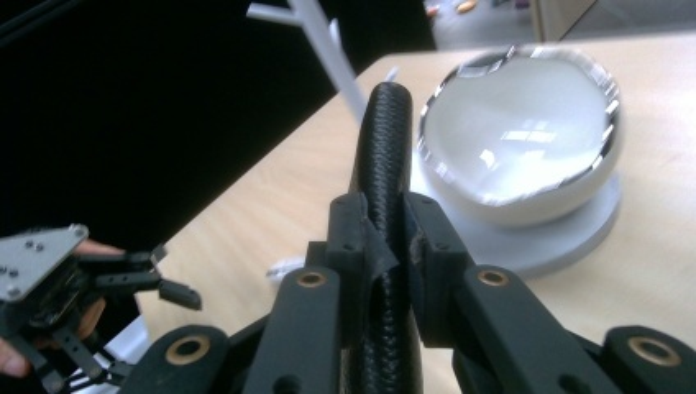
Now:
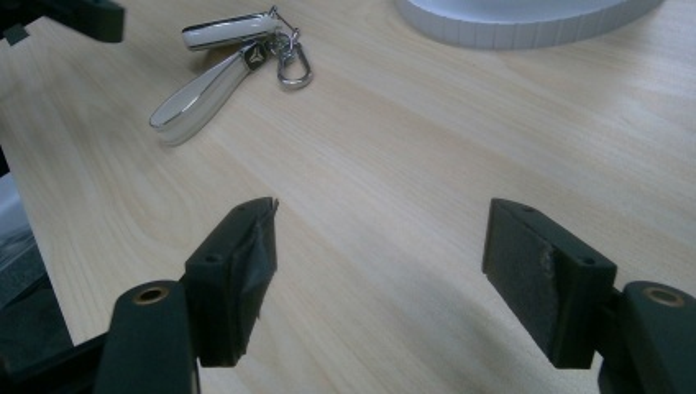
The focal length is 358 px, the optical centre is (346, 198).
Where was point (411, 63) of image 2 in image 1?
hidden
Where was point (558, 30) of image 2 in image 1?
[525, 272]
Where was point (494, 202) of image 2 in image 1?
on the gripper
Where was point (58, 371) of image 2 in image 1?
on the gripper
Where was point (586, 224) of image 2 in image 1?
out of view
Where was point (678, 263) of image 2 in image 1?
out of view
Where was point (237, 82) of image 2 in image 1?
hidden
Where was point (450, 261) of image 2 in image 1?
out of view
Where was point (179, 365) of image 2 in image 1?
on the gripper
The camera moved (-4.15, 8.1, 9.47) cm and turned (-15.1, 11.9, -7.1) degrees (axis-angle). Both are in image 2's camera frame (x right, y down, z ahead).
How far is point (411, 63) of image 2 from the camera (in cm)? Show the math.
Same point in image 1: hidden, so can't triangulate
Depth ≈ 20.9 cm
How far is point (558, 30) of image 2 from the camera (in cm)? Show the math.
Same point in image 1: (525, 272)
Lens distortion: small
With the camera's turn undone = (525, 272) rotated by (15.1, -11.9, 7.1) degrees = (433, 190)
Disparity in y = 190 - 30 = 160 px
Pixels from centre = 190 - 198 = -8 px
Depth = (focal length * move down - pixels from centre * move ahead) / disparity = (358 * 8.1 - (-8) * 9.47) / 160 = (2899.8 - (-75.76)) / 160 = 2975.56 / 160 = 18.6 cm
